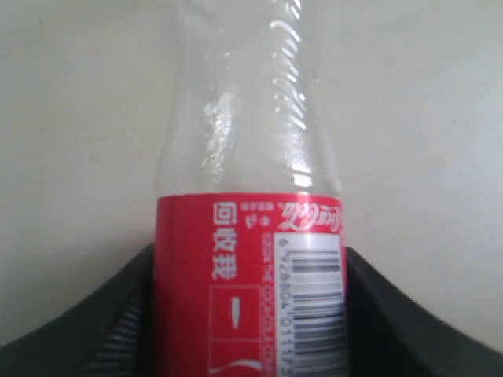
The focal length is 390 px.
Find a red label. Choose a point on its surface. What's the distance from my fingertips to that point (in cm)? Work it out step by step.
Where the fingertips would meet: at (255, 274), depth ~ 12.0 cm
Red label: at (250, 265), depth ~ 8.2 cm
Ahead = object depth - fingertip depth = 8.2 - 12.0 = -3.8 cm
Right of the fingertips ~ -0.2 cm
Down from the fingertips ~ -1.2 cm
Distance = sqrt(ahead**2 + right**2 + down**2) = sqrt((-3.8)**2 + (-0.2)**2 + (-1.2)**2) = 4.0 cm
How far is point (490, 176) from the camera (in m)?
0.185
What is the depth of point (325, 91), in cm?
18.6
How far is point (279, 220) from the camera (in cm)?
8.5
